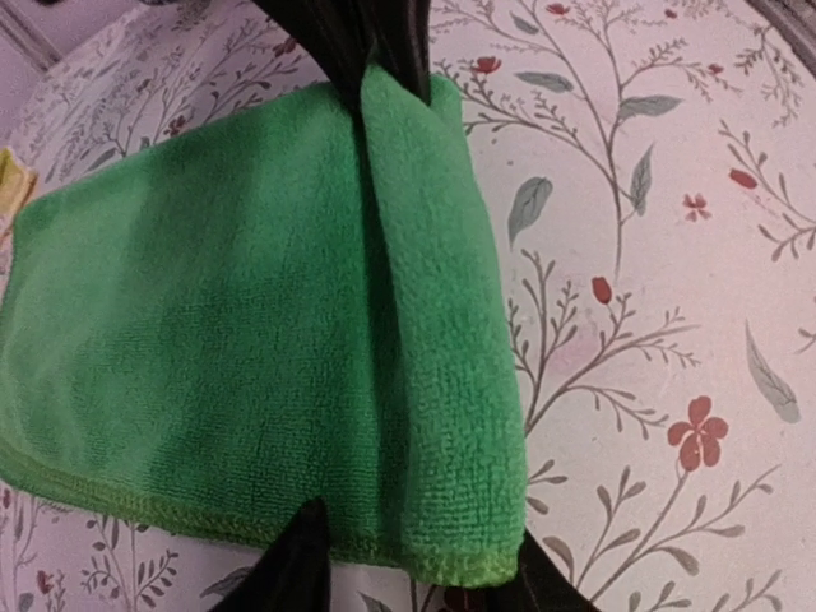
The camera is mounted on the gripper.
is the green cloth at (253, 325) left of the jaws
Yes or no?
Yes.
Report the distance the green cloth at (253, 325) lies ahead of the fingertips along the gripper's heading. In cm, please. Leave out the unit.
4.1
